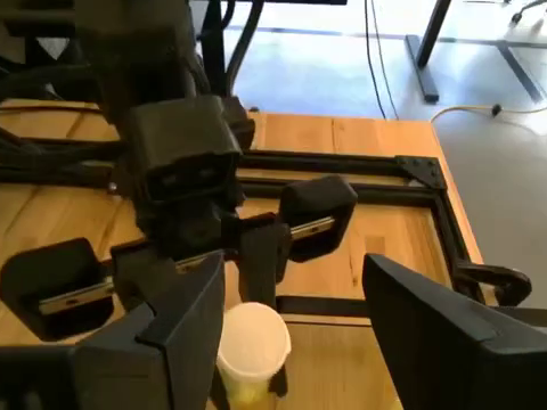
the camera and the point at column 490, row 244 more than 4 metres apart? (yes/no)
no

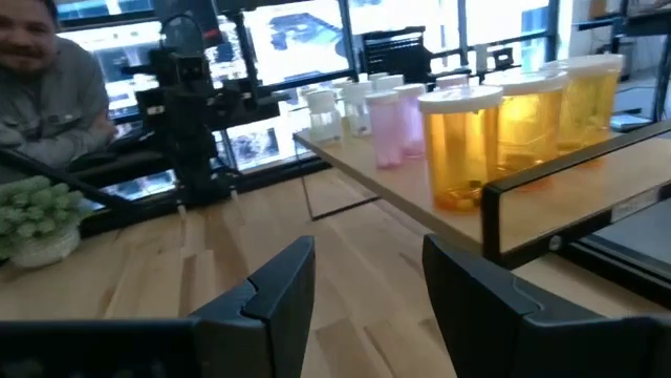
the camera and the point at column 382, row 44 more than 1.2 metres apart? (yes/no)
yes

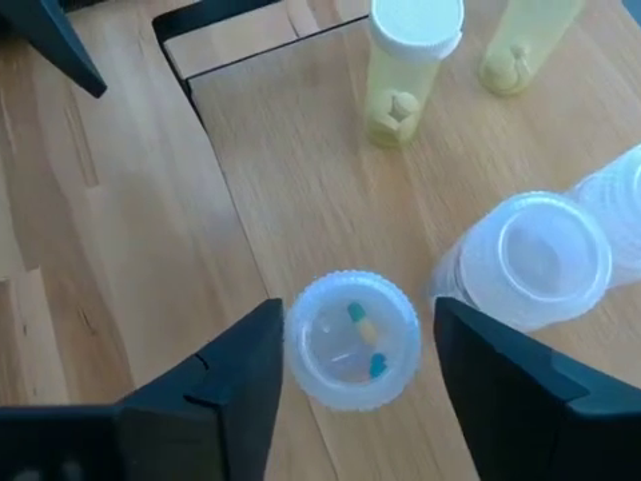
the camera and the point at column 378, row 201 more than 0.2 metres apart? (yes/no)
no

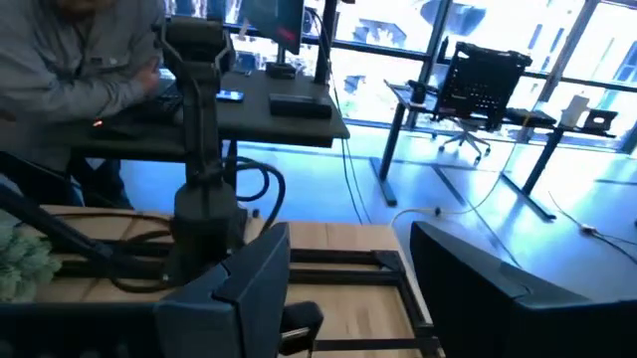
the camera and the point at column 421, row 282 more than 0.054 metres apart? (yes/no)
yes

